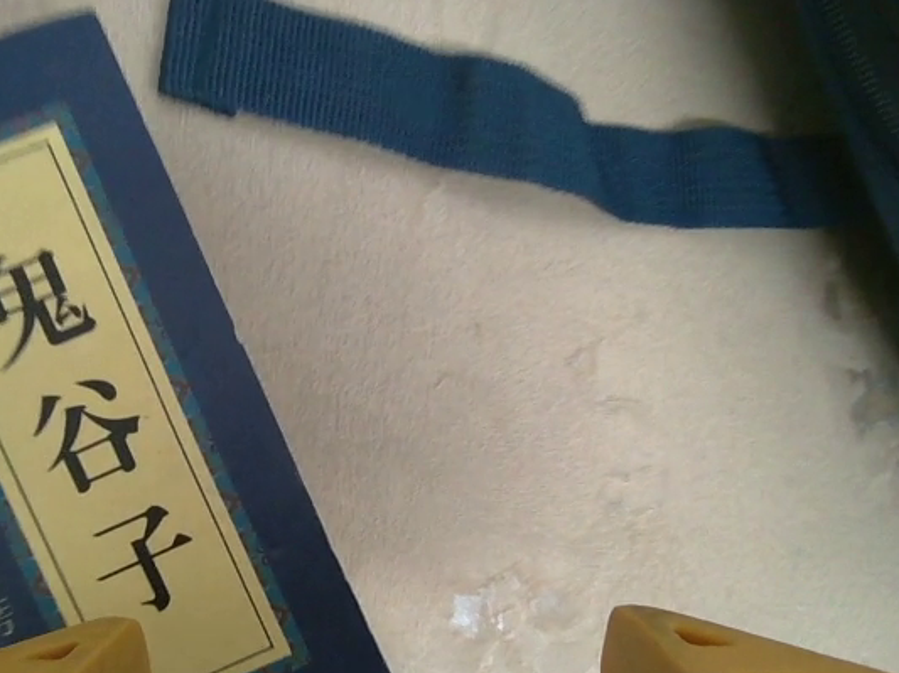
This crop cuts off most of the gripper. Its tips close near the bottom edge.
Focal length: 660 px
- The blue book, relative to the gripper: left side or right side?
- Left
- Moving forward 40 mm along where it's aimed, does the hand stay short of the dark blue strap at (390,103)? Reply YES or NO.
- YES
- Forward distance along the gripper's axis, fingertips to the blue book in millimeters?
- Roughly 21 mm
- Tell me the up/down offset of the dark blue strap relative to the end effector's line of sight in the wrist image. Use millimeters.
- 68 mm up
- L/R offset to the dark blue strap from the tips in millimeters?
- 4 mm to the right
